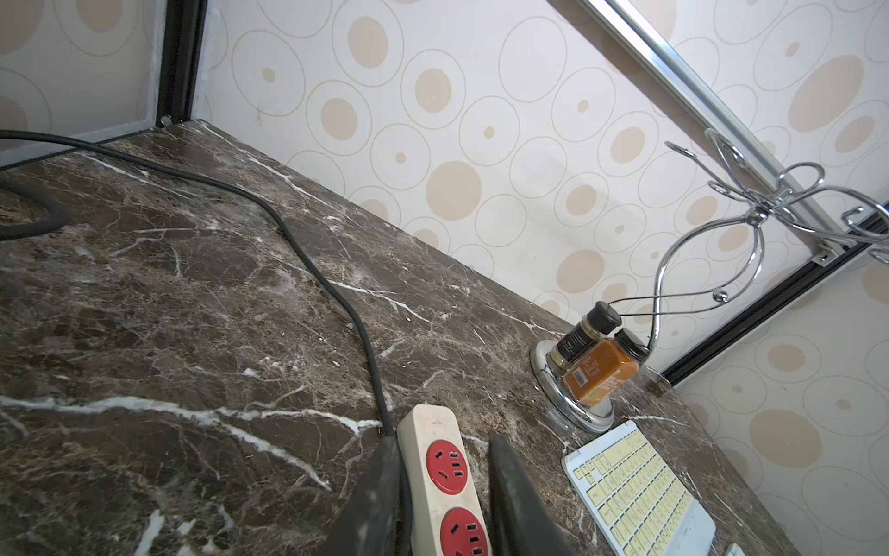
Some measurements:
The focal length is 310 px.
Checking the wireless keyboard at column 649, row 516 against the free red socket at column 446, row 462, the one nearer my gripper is the free red socket.
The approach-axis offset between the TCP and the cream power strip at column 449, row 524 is 0.053 metres.
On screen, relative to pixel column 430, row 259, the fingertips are lower.
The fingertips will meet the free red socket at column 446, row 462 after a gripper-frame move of 0.004 metres right, 0.139 metres down and 0.092 metres forward.
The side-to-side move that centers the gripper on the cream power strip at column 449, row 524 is 0.006 metres right.
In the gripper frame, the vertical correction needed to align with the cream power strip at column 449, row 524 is 0.143 metres down.
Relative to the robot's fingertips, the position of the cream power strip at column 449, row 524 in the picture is lower.
